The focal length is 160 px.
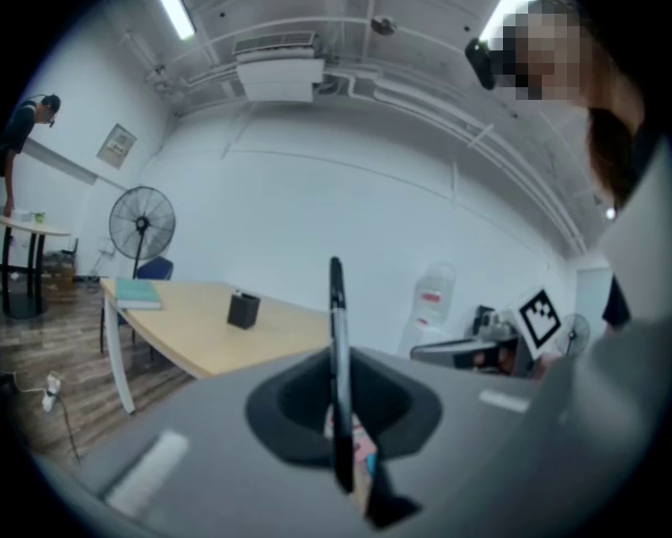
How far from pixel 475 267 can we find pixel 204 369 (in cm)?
203.5

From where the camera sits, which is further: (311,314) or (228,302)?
(311,314)

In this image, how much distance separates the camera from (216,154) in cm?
133.8

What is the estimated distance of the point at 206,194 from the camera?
1.30 m

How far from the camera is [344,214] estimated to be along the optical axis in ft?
4.32

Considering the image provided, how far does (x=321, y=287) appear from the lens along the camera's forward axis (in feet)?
4.15

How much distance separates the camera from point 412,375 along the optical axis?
6.3cm

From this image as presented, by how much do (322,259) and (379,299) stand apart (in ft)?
1.89

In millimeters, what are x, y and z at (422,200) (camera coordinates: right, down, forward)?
(824, -665, 1359)

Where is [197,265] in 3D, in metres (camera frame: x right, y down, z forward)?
(-1.349, -0.033, 1.240)

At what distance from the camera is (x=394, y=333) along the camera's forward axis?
125.2 cm

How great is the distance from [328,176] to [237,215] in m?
0.92

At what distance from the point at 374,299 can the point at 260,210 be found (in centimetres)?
126.4

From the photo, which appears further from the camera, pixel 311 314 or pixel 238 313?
pixel 311 314

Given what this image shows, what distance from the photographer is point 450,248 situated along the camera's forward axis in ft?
4.37

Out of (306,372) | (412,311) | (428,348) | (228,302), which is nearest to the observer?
(306,372)

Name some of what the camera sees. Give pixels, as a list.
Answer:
- marker (336, 348)

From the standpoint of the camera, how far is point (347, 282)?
1.28m
